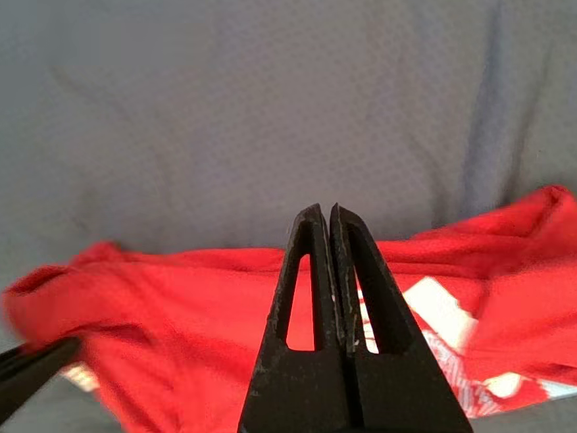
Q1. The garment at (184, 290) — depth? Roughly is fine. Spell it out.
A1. Thirty centimetres

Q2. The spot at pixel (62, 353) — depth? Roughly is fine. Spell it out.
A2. Twenty-nine centimetres

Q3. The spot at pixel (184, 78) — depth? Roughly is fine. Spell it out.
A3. Thirty-two centimetres

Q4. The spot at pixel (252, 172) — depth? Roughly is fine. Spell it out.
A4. Thirty-one centimetres

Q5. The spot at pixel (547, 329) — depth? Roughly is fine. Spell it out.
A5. Twenty-five centimetres

